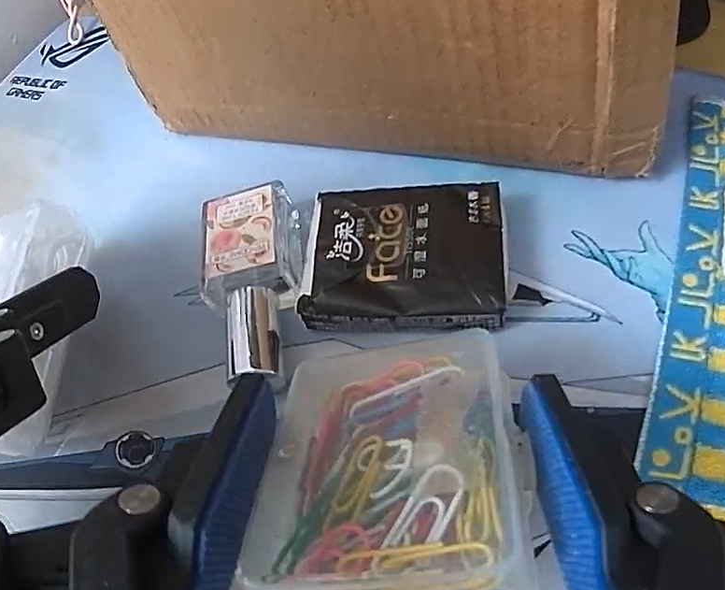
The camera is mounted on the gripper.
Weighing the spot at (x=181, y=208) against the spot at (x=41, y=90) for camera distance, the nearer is the spot at (x=181, y=208).
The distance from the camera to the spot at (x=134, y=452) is 18 cm.
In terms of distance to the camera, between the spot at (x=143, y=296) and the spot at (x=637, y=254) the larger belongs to the spot at (x=143, y=296).
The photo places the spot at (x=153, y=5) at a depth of 19 cm.
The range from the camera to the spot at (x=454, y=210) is 18 cm.
